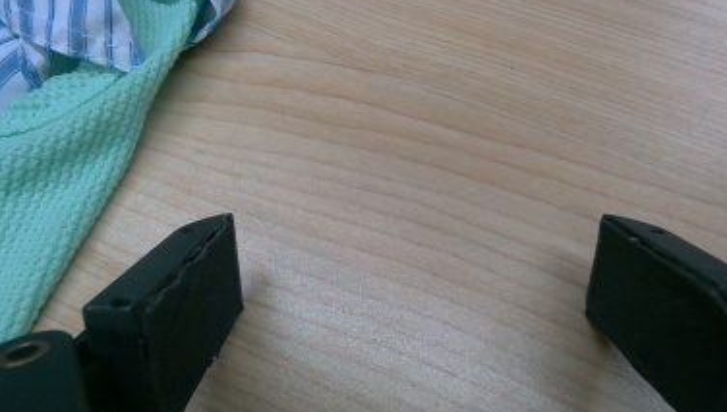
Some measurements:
- Is pixel column 693, row 128 in front of pixel column 370, row 383, as seen from the camera? (yes/no)
- no
- Work out how far the mint garment located at column 45, row 200 is from the camera's viewpoint. Answer in a sentence.
- From where the picture was taken, the mint garment located at column 45, row 200 is about 10.8 centimetres away.
- i need the depth for pixel column 484, row 147
Answer in a sentence.
- The distance between the lens and pixel column 484, row 147 is 11.8 centimetres.
- What's the extra depth of pixel column 484, row 91 beyond pixel column 468, row 341? Answer in a sentence.
- Compared with pixel column 468, row 341, pixel column 484, row 91 is farther from the lens by 3.6 centimetres.
